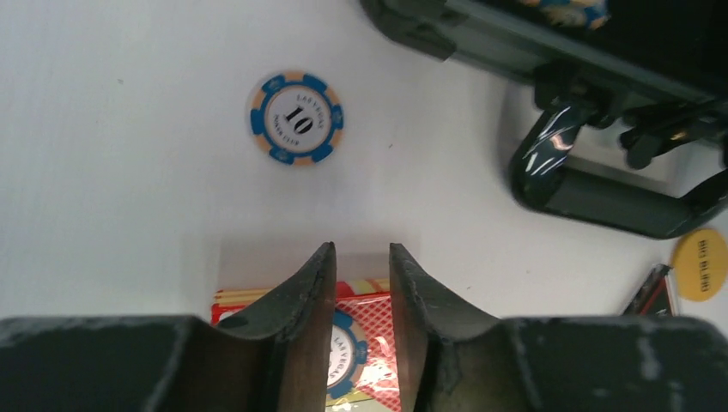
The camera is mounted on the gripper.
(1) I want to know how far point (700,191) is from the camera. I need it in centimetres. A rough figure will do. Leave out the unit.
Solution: 20
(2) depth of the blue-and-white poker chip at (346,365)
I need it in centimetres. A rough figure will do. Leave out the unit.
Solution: 15
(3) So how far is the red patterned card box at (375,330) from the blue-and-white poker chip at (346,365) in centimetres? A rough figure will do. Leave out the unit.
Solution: 2
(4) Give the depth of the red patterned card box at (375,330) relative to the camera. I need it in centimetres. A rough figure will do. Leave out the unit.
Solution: 16
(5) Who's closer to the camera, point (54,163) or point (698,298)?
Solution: point (54,163)
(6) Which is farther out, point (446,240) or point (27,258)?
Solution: point (446,240)
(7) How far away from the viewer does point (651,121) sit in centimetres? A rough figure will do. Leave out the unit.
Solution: 17
